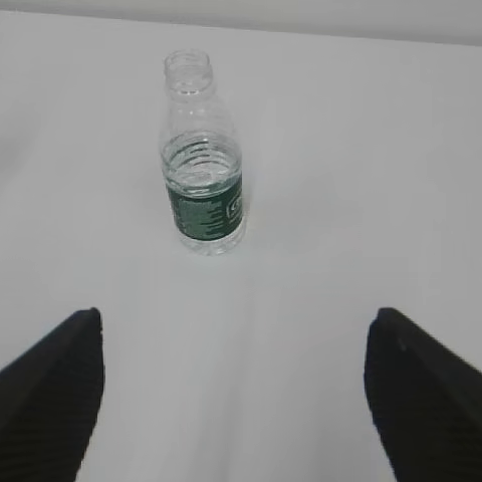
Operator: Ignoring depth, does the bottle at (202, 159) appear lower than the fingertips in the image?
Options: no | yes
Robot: no
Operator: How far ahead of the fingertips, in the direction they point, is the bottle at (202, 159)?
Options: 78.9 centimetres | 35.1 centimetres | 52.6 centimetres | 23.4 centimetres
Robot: 23.4 centimetres
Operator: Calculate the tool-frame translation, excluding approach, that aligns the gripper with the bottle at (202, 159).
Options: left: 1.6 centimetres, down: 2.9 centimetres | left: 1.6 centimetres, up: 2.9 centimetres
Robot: left: 1.6 centimetres, down: 2.9 centimetres
